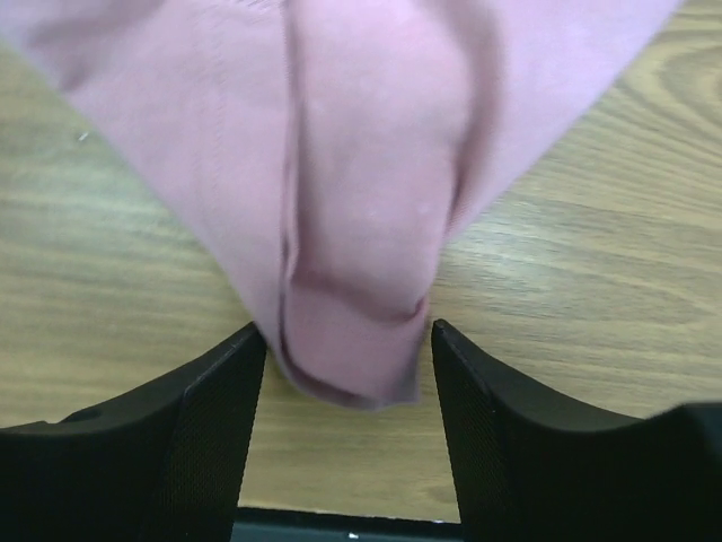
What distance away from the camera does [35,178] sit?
0.129 meters

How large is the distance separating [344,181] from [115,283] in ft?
0.268

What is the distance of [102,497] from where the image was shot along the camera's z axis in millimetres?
61

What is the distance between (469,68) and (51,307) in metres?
0.151

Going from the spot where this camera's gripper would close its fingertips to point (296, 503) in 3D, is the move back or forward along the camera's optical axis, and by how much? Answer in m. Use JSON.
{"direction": "forward", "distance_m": 0.031}

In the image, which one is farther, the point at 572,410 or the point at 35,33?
the point at 35,33

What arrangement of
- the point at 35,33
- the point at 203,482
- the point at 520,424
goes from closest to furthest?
the point at 520,424 → the point at 203,482 → the point at 35,33

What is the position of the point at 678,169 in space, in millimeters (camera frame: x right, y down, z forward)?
(102, -33, 142)

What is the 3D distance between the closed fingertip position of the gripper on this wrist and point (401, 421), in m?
0.047

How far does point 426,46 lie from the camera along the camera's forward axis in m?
0.123

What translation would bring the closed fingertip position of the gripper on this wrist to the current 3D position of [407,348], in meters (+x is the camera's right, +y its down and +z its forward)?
(0.021, 0.006, 0.001)

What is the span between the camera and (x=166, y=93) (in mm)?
120

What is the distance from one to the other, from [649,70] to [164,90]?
0.140 m

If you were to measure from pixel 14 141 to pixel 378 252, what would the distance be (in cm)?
10.9

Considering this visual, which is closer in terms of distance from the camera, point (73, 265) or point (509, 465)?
point (509, 465)

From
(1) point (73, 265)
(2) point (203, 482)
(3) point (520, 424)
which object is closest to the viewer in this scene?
(3) point (520, 424)

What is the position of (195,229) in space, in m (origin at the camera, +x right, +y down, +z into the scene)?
(-0.052, -0.013, 0.135)

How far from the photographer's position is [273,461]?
6.76 inches

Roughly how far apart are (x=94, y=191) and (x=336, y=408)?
0.355 feet

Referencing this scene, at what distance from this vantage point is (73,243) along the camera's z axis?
13.7cm

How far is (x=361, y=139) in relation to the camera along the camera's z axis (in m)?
0.127

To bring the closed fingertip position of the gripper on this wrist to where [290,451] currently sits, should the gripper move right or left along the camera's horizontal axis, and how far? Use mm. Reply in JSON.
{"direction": "left", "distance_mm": 22}

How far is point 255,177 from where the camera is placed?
12.8cm

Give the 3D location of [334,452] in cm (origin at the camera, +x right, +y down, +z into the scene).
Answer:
(-1.2, 7.0, 17.2)

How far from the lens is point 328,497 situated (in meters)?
0.180

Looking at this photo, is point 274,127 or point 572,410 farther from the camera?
point 274,127

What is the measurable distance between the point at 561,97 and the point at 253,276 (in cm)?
10.8
